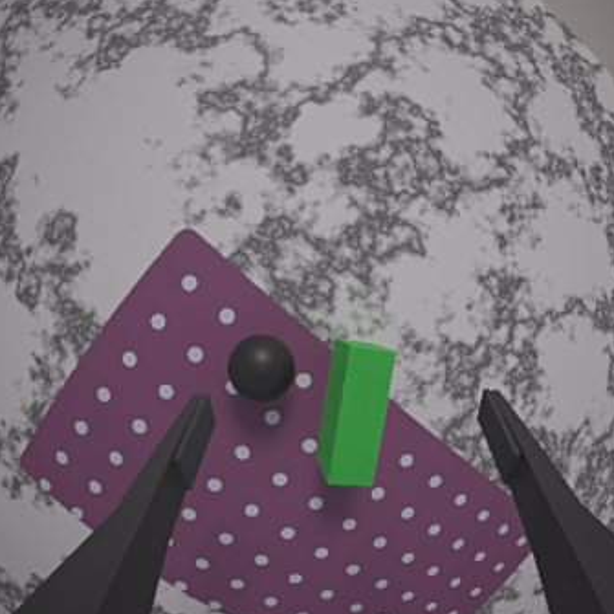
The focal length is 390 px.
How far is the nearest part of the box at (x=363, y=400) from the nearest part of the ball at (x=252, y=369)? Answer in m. 0.024 meters
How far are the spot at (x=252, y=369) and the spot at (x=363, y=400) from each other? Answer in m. 0.062 meters
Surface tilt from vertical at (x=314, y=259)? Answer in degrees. 90°
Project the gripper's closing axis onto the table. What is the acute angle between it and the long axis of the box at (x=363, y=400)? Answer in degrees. 80°
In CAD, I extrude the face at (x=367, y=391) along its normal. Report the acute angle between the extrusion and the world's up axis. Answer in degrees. 0°
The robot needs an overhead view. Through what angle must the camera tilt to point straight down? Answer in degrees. 7°
